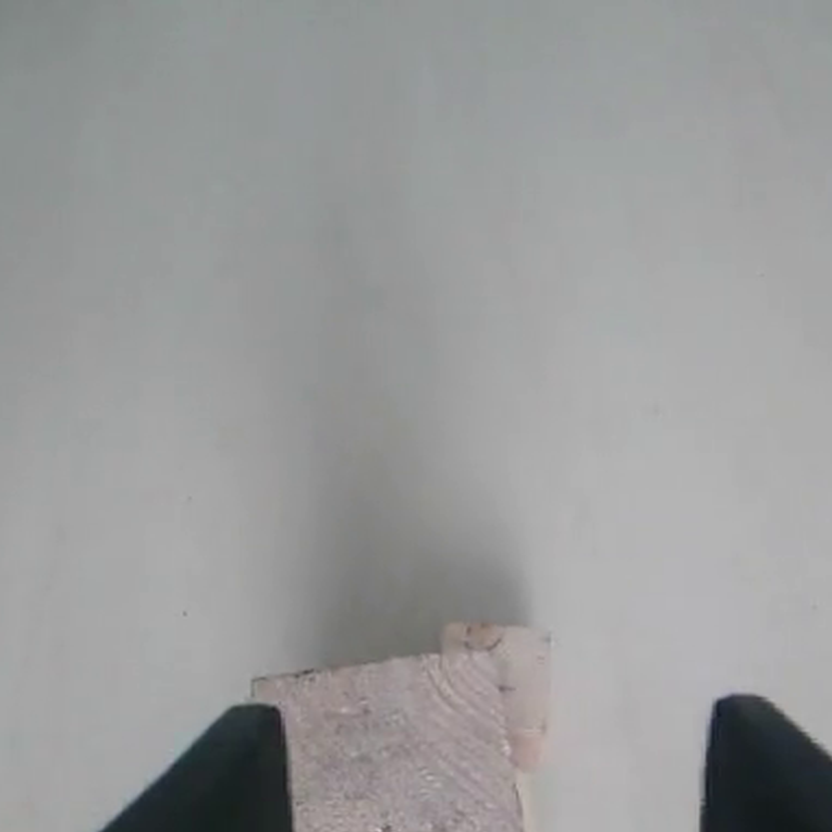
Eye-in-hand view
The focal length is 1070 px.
What left/right and up/down correction puts the top cube at (x=397, y=817) dead ahead of the jaws (centimeters)? Roughly is fine. Reply in plain English. -> Needs 2 centimeters left and 5 centimeters down to point at the top cube at (x=397, y=817).
How far should the end effector advance along its axis to be level with the top cube at (x=397, y=817) (centimeters)? Roughly is fine. Reply in plain English. -> Estimated 6 centimeters.
